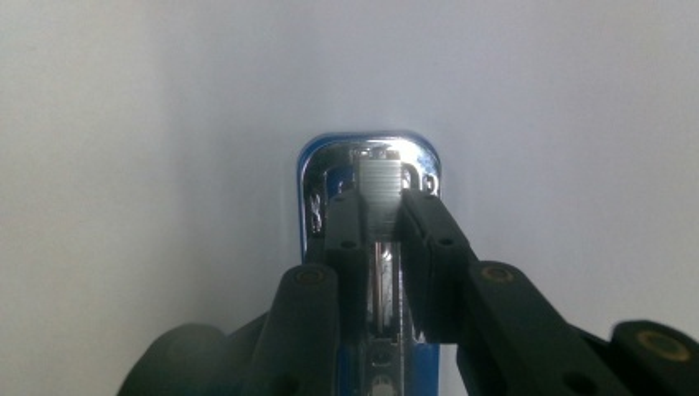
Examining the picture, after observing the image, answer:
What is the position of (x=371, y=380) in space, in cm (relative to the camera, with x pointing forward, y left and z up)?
(10.8, -0.7, -5.5)

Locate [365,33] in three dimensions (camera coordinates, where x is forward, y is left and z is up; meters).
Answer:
(0.147, -0.007, 0.067)

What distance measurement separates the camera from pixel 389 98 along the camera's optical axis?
149 millimetres

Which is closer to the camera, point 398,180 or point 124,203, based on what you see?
point 398,180

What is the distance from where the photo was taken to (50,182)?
150mm

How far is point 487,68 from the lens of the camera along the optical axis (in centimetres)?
14.8

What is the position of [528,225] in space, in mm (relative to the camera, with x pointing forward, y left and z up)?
(153, -77, -12)

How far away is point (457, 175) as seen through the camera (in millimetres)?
151

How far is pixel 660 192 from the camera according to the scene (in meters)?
0.152

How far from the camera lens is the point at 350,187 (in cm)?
13.3

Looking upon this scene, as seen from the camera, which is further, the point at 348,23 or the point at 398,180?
the point at 348,23

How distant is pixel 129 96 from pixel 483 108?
0.484ft

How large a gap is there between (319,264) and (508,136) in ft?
0.372

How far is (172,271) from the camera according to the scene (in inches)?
6.06

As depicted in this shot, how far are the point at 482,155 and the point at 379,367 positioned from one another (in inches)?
3.69

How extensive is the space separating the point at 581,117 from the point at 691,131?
47 mm

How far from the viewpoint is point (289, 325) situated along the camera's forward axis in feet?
0.187

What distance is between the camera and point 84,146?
14.9 centimetres

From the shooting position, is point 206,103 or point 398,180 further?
point 206,103

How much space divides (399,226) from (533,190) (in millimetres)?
86

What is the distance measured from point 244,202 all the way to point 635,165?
167mm
